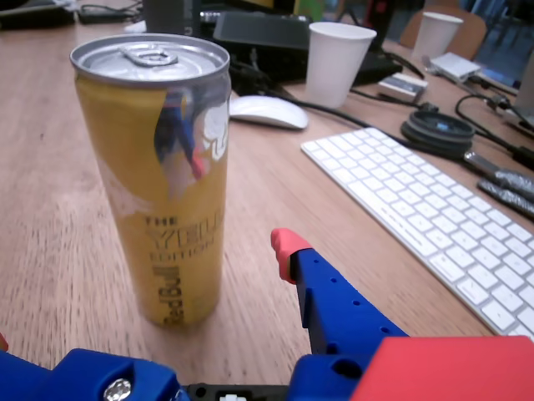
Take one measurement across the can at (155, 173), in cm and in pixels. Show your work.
Physical span ≈ 15.3 cm
Edges: (148, 33), (163, 325)
Apparent span = √((163 − 148)² + (325 − 33)²) = 292 px
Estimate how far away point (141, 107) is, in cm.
9.3
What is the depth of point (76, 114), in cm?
37.8
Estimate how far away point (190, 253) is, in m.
0.14
